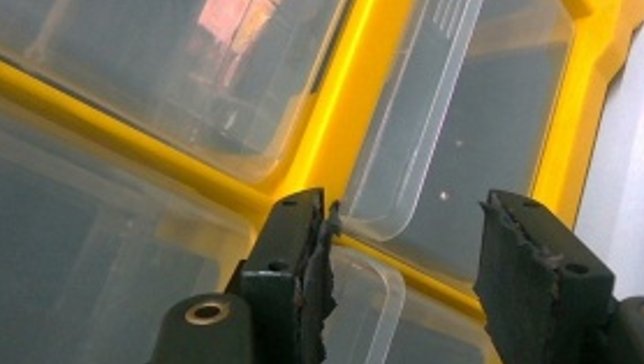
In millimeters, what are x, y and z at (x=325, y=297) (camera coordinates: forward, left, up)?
(89, -1, -21)

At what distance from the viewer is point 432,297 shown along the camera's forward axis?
135 millimetres

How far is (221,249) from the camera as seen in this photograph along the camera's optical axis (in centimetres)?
10.1

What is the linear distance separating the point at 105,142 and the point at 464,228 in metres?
0.101

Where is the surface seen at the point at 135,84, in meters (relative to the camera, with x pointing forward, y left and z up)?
(0.092, 0.032, 0.017)

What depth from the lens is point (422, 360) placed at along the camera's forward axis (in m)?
0.134

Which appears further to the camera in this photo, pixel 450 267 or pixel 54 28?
pixel 450 267

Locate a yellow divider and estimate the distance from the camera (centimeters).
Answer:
(362, 89), 11.6 centimeters

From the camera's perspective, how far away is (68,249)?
8.6 centimetres

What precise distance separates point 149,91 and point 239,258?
34mm

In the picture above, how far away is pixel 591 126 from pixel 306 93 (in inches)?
4.74

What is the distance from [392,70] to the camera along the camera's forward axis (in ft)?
0.397

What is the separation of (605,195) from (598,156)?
0.70 inches

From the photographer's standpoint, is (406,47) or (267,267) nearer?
(267,267)

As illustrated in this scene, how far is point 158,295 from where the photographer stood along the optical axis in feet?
0.307

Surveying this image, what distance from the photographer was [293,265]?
75 millimetres

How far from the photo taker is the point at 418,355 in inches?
5.24

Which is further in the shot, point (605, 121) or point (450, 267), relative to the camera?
point (605, 121)
